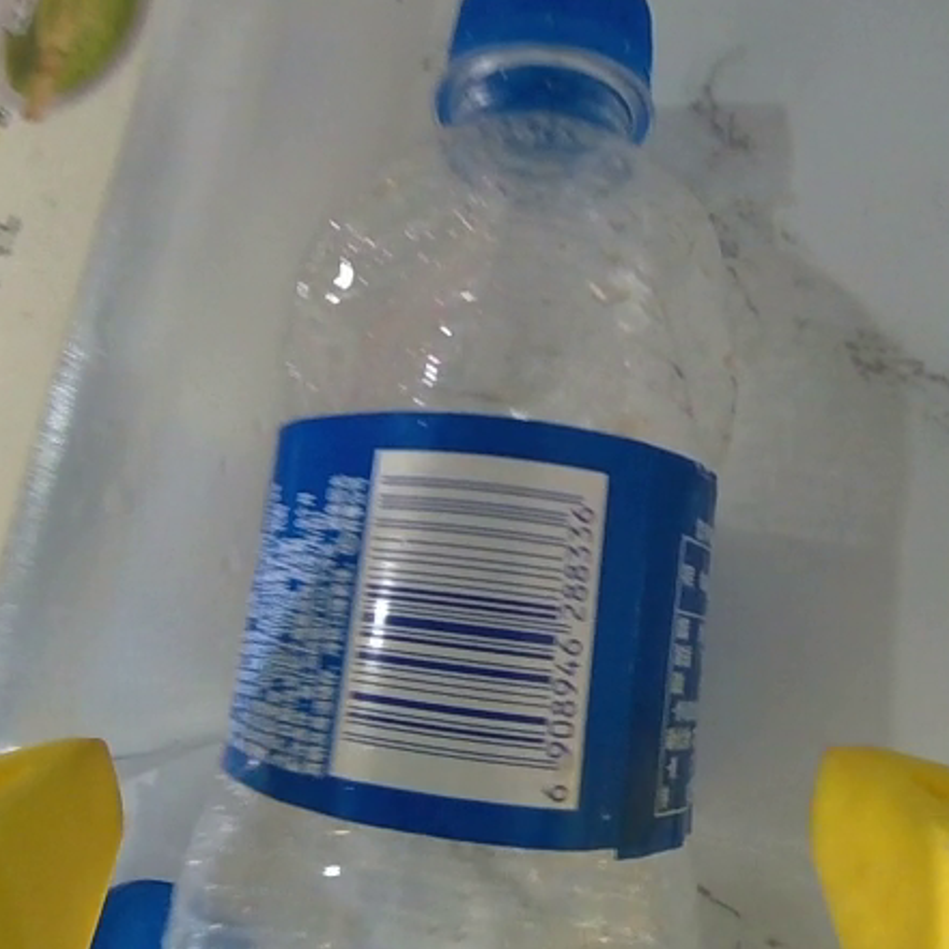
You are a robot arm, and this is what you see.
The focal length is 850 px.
hand move to the blue-labelled bottle seen at (457, 765): 1 millimeter to the left, 12 millimeters up and 9 millimeters back
